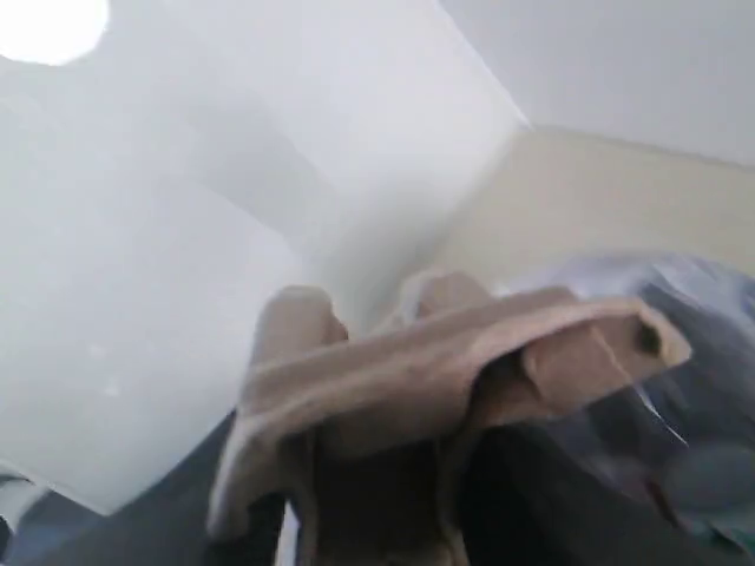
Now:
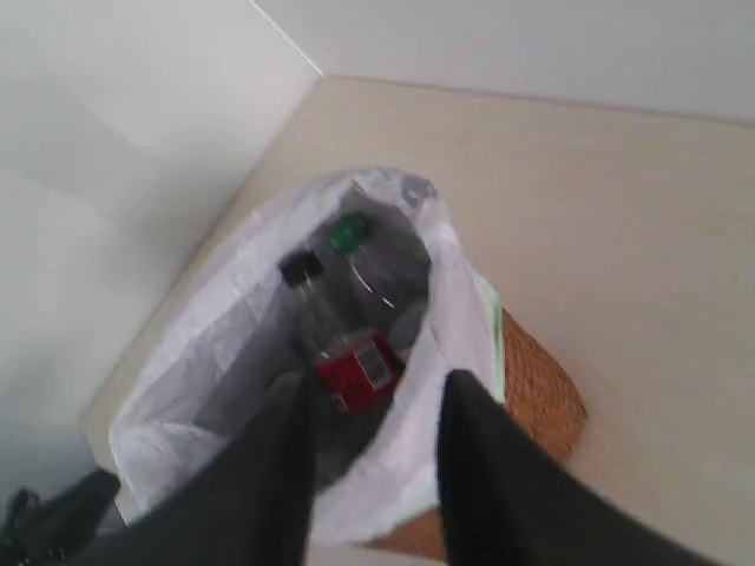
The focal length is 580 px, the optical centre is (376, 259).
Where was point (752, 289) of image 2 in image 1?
out of view
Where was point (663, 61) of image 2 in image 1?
out of view
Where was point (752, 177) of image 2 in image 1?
out of view
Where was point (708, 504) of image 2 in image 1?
out of view
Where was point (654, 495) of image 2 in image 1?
out of view
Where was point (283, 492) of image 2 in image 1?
on the gripper
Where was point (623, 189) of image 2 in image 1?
out of view
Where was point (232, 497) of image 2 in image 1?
on the gripper
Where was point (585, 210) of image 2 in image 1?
out of view
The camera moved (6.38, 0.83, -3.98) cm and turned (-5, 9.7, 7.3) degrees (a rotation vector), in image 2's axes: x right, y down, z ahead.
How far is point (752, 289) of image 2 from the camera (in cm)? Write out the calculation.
Same point in image 1: out of view, so can't triangulate
Depth by eye ≈ 43.6 cm
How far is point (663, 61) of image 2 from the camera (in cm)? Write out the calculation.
Same point in image 1: out of view, so can't triangulate
Depth by eye ≈ 48.1 cm
